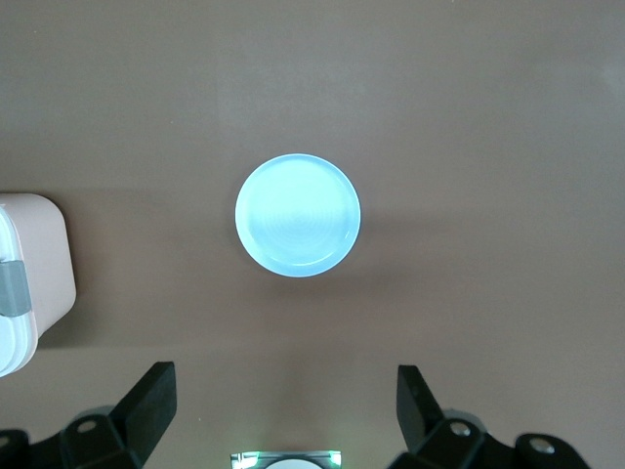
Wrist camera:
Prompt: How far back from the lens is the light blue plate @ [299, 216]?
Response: Approximately 22.5 inches

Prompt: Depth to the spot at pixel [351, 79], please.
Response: Approximately 21.0 inches

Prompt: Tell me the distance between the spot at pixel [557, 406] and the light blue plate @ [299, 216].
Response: Approximately 22.3 inches

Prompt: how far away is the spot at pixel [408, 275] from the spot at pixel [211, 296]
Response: Approximately 12.4 inches

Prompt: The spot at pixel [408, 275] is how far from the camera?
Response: Approximately 23.6 inches

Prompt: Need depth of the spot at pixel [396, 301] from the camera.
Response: Approximately 24.0 inches

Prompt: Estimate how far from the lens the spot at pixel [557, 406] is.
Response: Approximately 25.9 inches

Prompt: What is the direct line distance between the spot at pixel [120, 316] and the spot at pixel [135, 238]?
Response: Approximately 5.3 inches

